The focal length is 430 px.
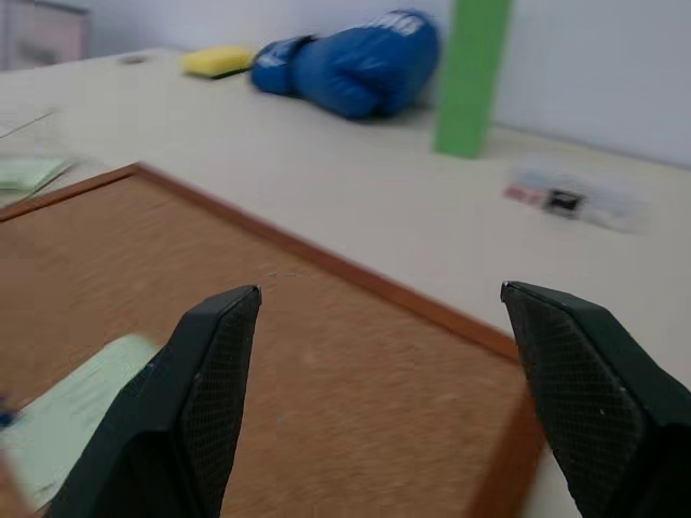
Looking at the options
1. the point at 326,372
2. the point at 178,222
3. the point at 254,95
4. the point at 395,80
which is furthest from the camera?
the point at 254,95

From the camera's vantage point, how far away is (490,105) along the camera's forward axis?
1.480ft

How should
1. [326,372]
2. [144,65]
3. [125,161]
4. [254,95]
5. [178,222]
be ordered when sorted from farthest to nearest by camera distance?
[144,65], [254,95], [125,161], [178,222], [326,372]

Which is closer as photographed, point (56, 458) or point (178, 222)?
point (56, 458)

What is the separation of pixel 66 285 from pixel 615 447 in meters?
0.29

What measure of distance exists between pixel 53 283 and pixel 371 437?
0.21 metres

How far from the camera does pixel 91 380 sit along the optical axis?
0.670ft

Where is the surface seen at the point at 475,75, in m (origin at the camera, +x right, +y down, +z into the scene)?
(0.143, -0.192, 0.440)

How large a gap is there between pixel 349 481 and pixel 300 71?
0.56m

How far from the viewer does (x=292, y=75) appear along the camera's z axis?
626mm

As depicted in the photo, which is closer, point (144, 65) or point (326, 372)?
point (326, 372)

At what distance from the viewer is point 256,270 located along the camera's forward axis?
28.2 centimetres

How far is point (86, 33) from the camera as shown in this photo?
0.98 metres

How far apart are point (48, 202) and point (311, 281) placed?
0.769 ft

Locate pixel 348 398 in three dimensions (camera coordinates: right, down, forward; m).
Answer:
(0.005, 0.070, 0.210)

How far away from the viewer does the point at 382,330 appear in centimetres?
24.9

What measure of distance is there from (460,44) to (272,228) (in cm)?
28.2

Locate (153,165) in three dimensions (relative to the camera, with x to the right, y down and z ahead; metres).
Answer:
(-0.192, -0.096, 0.438)

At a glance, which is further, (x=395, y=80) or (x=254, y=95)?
(x=254, y=95)

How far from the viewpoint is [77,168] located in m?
0.42

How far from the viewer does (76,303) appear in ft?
0.81

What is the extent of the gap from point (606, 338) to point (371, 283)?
214 mm

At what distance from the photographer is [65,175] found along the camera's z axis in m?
0.41
